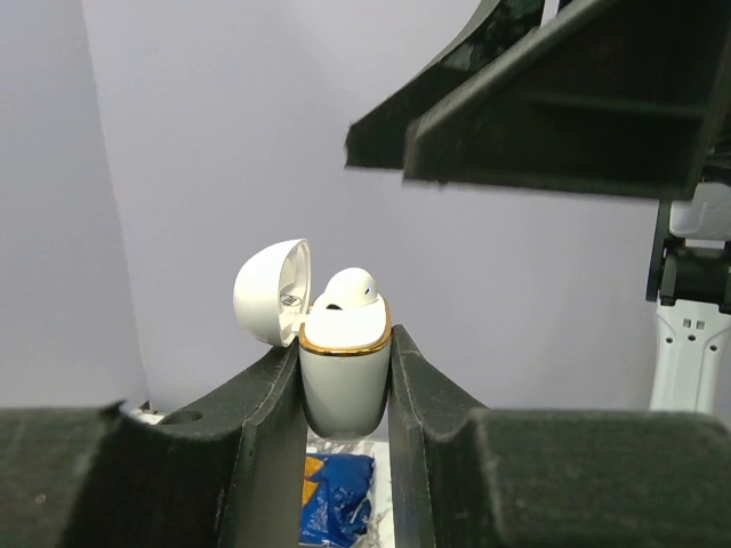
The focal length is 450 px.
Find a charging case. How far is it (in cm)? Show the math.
Position in the image: (344, 343)
Edge pixels: (268, 247), (382, 414)
Apparent size = √((382 − 268)² + (414 − 247)²) = 202 px
Real size ≈ 5.0 cm
Distance from the camera = focal length × real size ÷ apparent size = 450 × 5.0 ÷ 202 = 11.1 cm
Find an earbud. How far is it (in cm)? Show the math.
Position in the image: (351, 290)
Edge pixels: (324, 293), (375, 283)
Apparent size = √((375 − 324)² + (293 − 283)²) = 52 px
Real size ≈ 1.6 cm
Distance from the camera = focal length × real size ÷ apparent size = 450 × 1.6 ÷ 52 = 13.8 cm
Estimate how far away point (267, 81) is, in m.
0.666
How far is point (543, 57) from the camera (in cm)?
11.0
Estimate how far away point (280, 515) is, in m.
0.094
